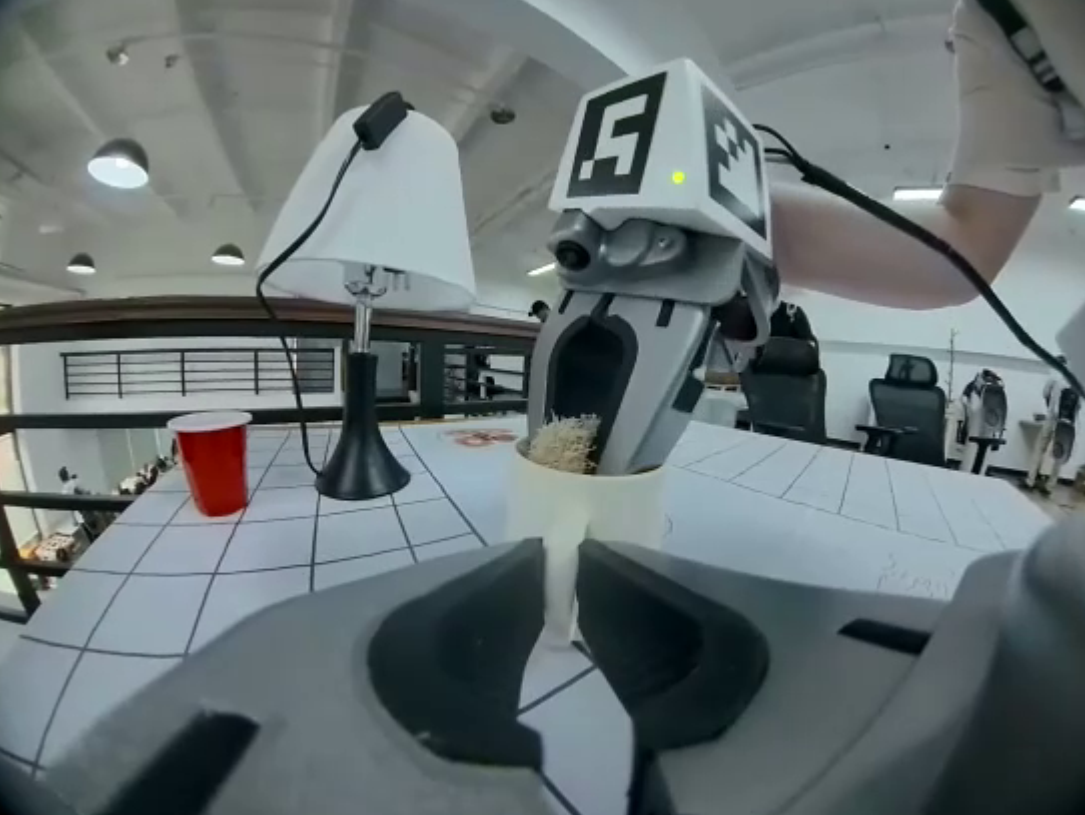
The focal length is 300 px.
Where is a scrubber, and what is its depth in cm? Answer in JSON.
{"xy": [563, 443], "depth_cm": 13.0}
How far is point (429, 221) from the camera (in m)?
0.22
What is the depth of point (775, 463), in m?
0.44
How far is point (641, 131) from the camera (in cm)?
9.4
